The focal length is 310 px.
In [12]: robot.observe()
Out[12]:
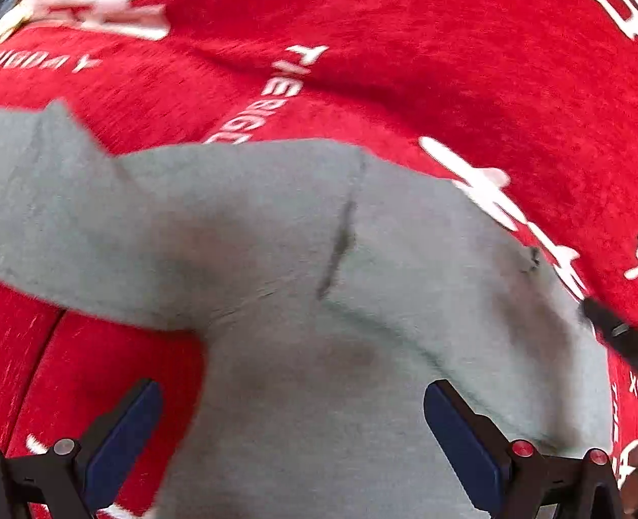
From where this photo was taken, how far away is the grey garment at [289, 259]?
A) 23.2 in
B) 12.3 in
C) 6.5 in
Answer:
C)
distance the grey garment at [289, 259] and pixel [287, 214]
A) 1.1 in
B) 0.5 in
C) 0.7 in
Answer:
A)
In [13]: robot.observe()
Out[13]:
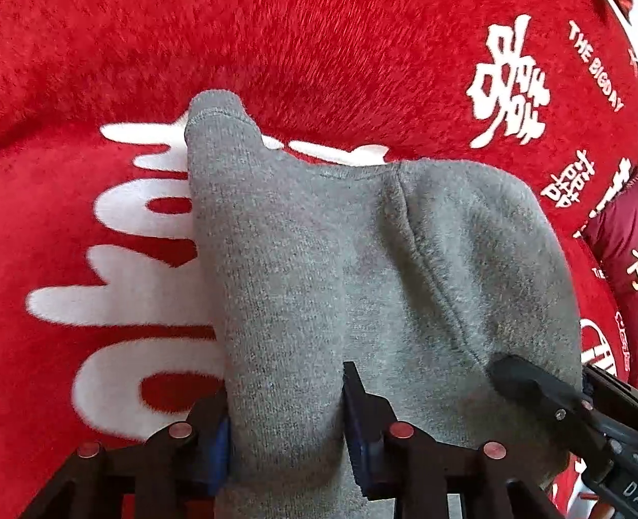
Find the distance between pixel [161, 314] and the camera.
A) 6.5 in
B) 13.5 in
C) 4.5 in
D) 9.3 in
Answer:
A)
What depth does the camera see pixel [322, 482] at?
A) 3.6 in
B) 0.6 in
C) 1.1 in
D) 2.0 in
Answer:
A)
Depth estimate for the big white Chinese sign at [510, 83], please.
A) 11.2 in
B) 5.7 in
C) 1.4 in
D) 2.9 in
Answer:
A)
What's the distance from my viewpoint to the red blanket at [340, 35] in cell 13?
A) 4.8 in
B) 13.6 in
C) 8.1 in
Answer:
C)
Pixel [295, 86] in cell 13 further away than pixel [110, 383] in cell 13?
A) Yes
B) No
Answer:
A)
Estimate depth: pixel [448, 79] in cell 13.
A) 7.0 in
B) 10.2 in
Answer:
B)
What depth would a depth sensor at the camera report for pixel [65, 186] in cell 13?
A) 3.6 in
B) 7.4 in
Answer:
B)
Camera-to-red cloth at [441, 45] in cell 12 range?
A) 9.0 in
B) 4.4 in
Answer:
A)
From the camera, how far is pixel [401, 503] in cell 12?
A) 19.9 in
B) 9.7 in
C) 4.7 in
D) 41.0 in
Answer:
C)
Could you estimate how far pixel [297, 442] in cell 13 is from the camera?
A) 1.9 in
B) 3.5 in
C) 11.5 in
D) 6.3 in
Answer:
B)
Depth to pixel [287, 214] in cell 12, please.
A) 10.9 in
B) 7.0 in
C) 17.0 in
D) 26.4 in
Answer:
B)
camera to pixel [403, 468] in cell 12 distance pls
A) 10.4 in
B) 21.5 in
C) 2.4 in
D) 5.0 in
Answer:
D)
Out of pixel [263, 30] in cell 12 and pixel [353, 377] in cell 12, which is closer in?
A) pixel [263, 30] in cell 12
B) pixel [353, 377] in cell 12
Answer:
B)
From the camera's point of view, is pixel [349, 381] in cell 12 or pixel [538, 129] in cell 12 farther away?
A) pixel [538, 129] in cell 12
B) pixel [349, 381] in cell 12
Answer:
A)
